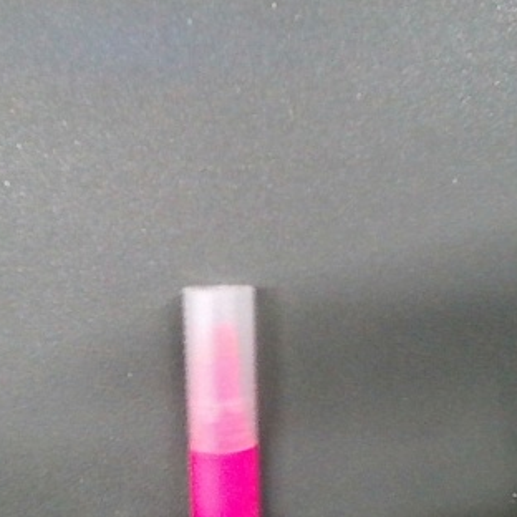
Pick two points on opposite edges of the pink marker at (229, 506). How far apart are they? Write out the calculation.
Physical size ≈ 1.6 cm
Edge pixels: (189, 508), (260, 506)
Size in pixels = √((260 − 189)² + (508 − 506)²) = 71 px
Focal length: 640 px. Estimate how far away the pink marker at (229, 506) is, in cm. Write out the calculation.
Distance = focal length × physical size ÷ size in pixels = 640 × 1.6 ÷ 71 = 14.4 cm
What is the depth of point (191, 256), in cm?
14.3
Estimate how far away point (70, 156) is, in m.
0.14
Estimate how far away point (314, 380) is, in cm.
14.7
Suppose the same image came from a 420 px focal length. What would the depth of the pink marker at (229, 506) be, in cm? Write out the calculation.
Distance = focal length × physical size ÷ size in pixels = 420 × 1.6 ÷ 71 = 9.5 cm
